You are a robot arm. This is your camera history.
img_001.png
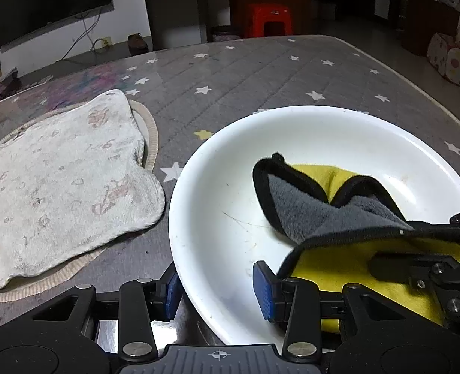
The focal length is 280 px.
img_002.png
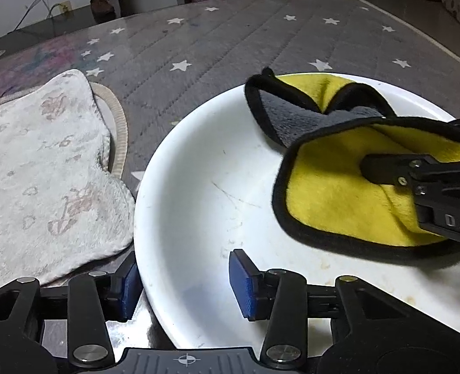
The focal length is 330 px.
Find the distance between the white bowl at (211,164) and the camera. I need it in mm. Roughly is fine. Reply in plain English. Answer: The white bowl at (211,164) appears at a camera distance of 202 mm.
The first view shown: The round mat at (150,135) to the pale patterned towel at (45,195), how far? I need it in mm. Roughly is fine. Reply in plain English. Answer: The segment joining the round mat at (150,135) and the pale patterned towel at (45,195) has a length of 130 mm.
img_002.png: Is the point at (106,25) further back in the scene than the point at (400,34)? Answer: yes
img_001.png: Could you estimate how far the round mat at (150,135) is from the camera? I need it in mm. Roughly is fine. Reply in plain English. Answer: The range from the camera to the round mat at (150,135) is 293 mm.
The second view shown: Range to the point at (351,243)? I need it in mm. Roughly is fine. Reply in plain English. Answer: Looking through the camera, the point at (351,243) is about 171 mm away.
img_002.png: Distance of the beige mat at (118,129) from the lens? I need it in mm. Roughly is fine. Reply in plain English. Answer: The beige mat at (118,129) has a depth from the camera of 268 mm.
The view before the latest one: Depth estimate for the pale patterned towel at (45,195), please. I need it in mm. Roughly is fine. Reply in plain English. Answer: Seen from the camera, the pale patterned towel at (45,195) lies at a depth of 238 mm.
